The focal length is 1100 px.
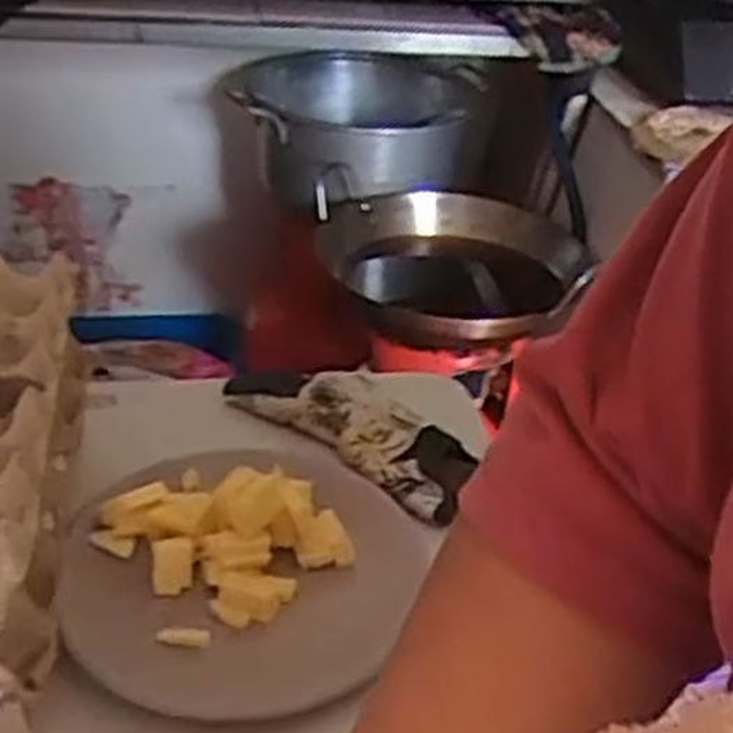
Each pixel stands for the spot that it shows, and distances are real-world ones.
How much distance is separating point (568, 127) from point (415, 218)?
22.3 cm

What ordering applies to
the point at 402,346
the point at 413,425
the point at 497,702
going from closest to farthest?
the point at 497,702 < the point at 413,425 < the point at 402,346

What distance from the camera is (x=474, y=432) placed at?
1413 millimetres

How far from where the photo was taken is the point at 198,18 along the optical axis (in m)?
1.161

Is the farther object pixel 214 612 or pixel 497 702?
pixel 214 612

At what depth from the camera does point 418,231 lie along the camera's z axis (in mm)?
1411

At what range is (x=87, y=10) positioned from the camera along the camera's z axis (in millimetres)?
1140

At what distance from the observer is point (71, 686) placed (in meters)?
0.549

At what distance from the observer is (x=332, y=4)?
3.991 feet

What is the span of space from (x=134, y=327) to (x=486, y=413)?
66.3 centimetres

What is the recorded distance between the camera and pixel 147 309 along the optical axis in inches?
71.68

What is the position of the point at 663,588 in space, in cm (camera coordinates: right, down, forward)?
(8.8, 6.6, 32.6)

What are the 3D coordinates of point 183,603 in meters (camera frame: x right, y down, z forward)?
(-0.102, 0.132, 0.624)

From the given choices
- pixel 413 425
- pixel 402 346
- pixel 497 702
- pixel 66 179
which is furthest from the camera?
pixel 66 179

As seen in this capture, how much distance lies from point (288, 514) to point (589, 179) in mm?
785

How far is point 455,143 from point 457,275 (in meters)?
0.221

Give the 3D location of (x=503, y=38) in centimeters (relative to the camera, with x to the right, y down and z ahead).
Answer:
(15.5, -37.3, 123.7)

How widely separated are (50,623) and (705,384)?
0.348 metres

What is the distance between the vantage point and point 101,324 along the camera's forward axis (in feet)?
5.898

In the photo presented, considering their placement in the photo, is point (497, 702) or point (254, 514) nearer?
point (497, 702)

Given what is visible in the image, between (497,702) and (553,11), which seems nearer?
(497,702)

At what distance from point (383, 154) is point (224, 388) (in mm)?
680

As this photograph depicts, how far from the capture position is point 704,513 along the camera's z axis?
1.028 feet
